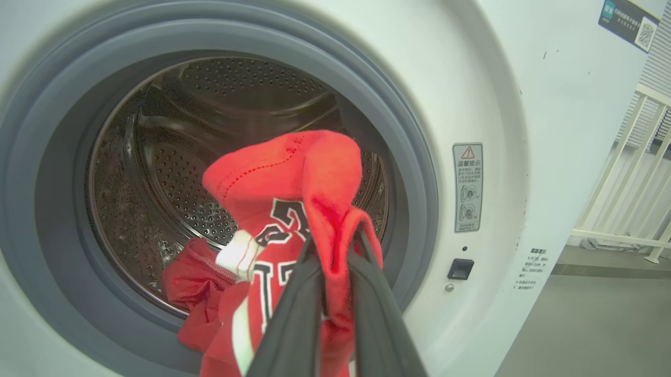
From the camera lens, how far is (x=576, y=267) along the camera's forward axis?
141.4 cm

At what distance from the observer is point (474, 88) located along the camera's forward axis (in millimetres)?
185

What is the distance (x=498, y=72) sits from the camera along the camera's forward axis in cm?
17.6

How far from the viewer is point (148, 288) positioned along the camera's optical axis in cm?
28.5

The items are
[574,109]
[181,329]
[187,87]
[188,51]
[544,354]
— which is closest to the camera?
[188,51]

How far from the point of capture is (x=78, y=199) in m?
0.214

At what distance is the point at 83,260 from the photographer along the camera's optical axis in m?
0.219

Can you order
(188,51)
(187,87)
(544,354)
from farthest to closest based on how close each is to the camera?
(544,354), (187,87), (188,51)

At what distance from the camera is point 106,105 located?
0.629ft

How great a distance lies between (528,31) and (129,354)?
0.405 meters

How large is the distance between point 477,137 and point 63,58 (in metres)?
0.279

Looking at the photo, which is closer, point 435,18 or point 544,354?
point 435,18

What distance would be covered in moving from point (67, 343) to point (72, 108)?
7.59 inches

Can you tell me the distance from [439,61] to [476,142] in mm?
70

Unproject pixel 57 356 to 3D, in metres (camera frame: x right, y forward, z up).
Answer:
(-0.235, 0.200, -0.130)

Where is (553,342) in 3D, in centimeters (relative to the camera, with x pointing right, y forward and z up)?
(77.5, 87.1, -49.5)

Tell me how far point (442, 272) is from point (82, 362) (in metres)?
0.332

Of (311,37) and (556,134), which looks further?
(556,134)

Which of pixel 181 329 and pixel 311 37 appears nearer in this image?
pixel 311 37

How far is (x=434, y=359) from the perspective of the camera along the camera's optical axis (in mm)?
271

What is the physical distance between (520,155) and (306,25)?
0.606ft

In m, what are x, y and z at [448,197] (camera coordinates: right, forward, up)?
(0.097, 0.218, 0.004)

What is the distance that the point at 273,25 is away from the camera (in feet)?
0.493
